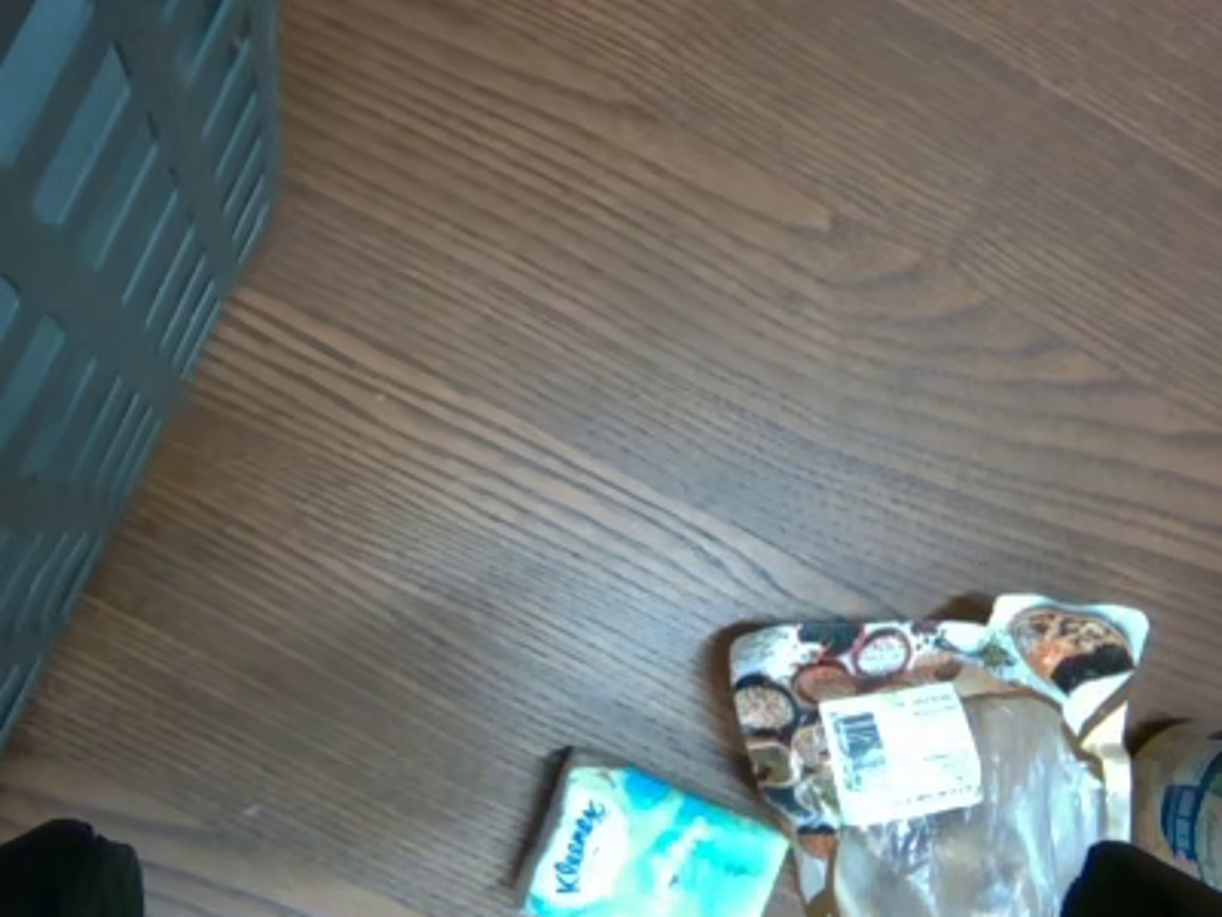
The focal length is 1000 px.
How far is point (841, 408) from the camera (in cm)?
36.1
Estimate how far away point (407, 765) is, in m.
0.328
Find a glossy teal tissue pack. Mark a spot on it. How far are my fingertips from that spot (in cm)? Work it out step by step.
Where the fingertips would meet: at (580, 883), depth ≈ 9.5 cm
Glossy teal tissue pack: at (652, 866), depth ≈ 30.9 cm
Ahead = object depth - fingertip depth = 30.9 - 9.5 = 21.4 cm
Right of the fingertips ≈ 2.0 cm
Down from the fingertips ≈ 7.1 cm
Straight-line distance = √(ahead² + right² + down²) = √(21.4² + 2.0² + 7.1²) = 22.6 cm
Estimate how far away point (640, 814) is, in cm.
31.0
